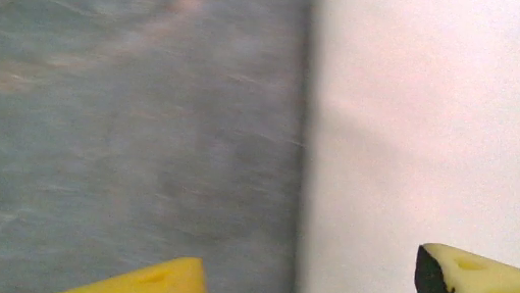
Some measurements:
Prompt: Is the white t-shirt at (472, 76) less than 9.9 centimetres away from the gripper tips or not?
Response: no

